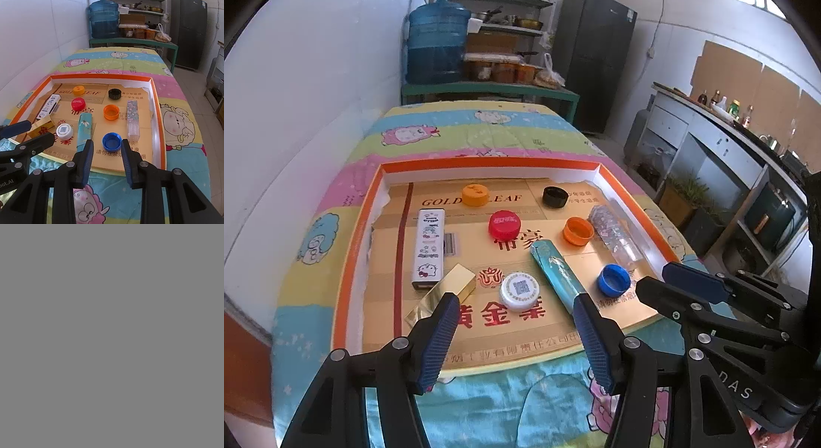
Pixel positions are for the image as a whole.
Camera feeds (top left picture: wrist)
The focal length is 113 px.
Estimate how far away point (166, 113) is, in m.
0.220
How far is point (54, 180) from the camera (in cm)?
6.3
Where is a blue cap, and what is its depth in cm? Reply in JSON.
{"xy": [111, 141], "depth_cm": 17.8}
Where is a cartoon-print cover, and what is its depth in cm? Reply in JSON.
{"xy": [179, 124], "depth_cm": 19.8}
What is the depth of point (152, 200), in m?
0.042
